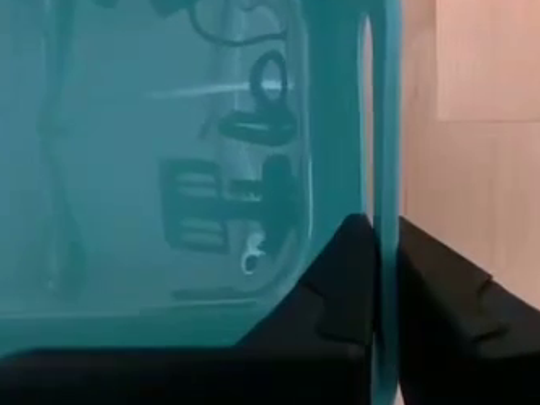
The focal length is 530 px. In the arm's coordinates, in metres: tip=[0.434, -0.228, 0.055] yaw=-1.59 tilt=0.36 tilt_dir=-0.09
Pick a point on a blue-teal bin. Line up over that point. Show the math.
Blue-teal bin: pixel (91, 13)
Going straight down, the gripper lands at: (354, 210)
Error right in the image ≈ -0.079 m
Error up in the image ≈ 0.058 m
Image right, in the arm's axes = (cos(yaw), sin(yaw)) = (cos(-1.59), sin(-1.59)) = (-0.019, -1.000)
Image up, in the arm's axes = (-sin(yaw), cos(yaw)) = (1.000, -0.019)
Move = error right × image right + error up × image up = -0.079 × (-0.019, -1.000) + 0.058 × (1.000, -0.019) = (0.060, 0.078) m
New position = tip + move = (0.434, -0.228) + (0.060, 0.078) = (0.494, -0.150) m
Distance to move = √(0.060² + 0.078²) = 0.098 m
Lined up before moving (within 0.02 m)? 0.098 ≥ 0.02, so no
